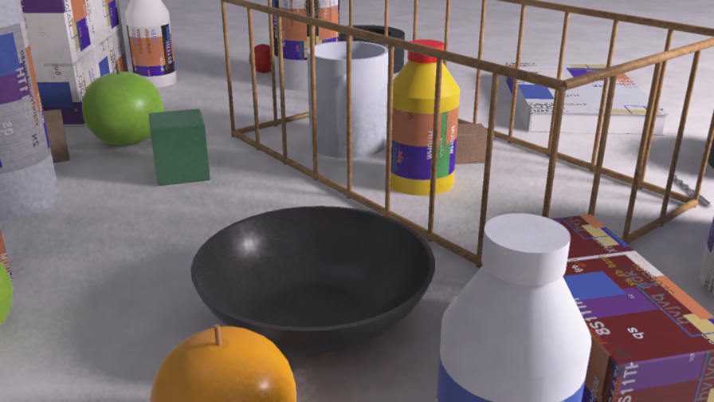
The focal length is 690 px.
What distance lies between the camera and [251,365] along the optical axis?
0.302 m

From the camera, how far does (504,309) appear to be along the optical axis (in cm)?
24.2

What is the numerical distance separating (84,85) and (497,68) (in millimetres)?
515

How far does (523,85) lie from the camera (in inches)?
32.39

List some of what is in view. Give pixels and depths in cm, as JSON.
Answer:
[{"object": "bowl", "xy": [314, 276], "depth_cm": 46.9}, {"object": "bottle", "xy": [515, 321], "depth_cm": 24.0}, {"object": "block", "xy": [179, 147], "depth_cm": 60.4}]

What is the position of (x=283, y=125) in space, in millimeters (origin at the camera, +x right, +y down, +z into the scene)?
(-69, -71, 644)

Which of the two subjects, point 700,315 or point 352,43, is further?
point 352,43

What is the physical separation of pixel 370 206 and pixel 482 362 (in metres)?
0.330

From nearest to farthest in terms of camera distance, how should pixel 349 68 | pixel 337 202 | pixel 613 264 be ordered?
1. pixel 613 264
2. pixel 349 68
3. pixel 337 202

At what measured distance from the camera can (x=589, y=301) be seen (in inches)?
12.64

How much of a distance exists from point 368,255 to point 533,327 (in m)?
0.235

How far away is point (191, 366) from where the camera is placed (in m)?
0.299

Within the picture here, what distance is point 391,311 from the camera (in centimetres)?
36.7

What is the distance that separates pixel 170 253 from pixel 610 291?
31.4 cm

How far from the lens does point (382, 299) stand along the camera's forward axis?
43.9cm

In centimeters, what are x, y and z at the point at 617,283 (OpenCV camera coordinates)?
(12.7, 4.0, 33.6)

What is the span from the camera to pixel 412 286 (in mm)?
425

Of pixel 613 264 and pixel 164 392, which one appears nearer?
pixel 164 392
